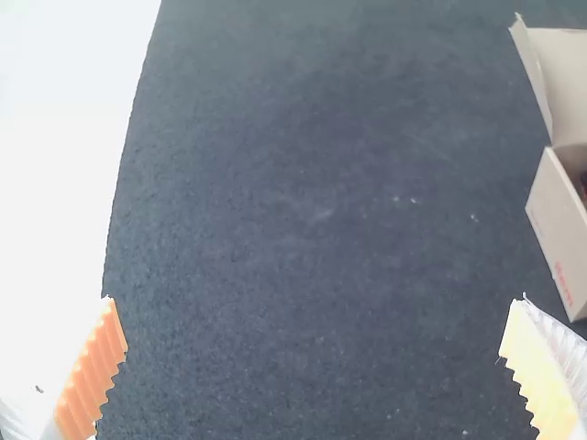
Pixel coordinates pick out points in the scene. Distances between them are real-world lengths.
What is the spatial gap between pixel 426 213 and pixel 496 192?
78 mm

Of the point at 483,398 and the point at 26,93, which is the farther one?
the point at 26,93

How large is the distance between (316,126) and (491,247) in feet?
0.75

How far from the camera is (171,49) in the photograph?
663 millimetres

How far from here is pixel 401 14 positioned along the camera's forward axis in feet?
2.19

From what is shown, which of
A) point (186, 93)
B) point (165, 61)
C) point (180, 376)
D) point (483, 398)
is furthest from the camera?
point (165, 61)

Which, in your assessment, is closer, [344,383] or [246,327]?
[344,383]

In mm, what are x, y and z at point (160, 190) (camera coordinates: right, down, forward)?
(-161, -41, 503)

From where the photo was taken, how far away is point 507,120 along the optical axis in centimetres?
52.6

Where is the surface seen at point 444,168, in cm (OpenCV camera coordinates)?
(12.8, -6.1, 49.0)

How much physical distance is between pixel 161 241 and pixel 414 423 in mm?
283

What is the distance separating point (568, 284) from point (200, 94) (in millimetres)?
465

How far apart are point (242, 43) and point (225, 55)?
0.03m

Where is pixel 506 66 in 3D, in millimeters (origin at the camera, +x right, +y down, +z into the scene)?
(247, -212, 584)

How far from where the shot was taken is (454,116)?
0.53 metres

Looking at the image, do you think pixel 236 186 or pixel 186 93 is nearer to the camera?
pixel 236 186

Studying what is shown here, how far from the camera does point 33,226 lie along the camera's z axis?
0.51 metres

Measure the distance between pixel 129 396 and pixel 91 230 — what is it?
0.20m

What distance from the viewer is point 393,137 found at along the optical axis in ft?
1.70

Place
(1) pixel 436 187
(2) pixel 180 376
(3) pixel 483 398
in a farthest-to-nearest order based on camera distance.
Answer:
1. (1) pixel 436 187
2. (2) pixel 180 376
3. (3) pixel 483 398

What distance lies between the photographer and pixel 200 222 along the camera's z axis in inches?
18.68

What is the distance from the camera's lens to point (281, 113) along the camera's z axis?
0.55 metres

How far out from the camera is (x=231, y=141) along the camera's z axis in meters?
0.53
